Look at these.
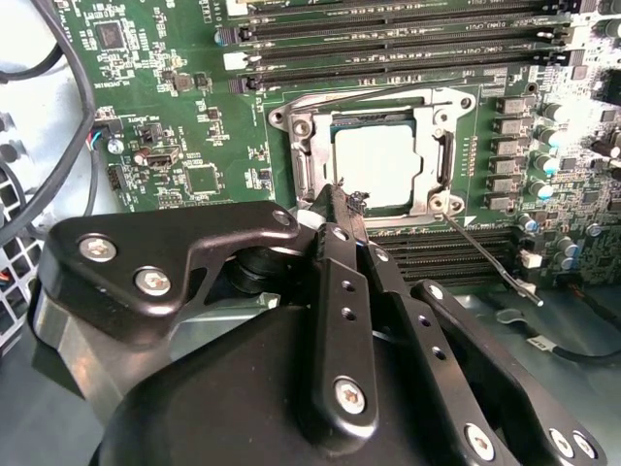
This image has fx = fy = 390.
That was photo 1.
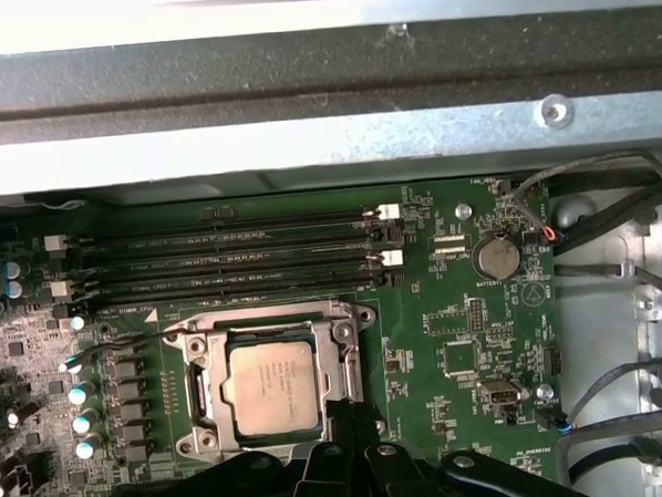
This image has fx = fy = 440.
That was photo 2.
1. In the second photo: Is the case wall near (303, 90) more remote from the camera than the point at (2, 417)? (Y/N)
N
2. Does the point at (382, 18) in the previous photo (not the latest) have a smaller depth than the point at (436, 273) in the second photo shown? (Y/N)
Y
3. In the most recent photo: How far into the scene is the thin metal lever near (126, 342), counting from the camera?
199 mm
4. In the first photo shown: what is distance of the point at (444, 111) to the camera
187 mm
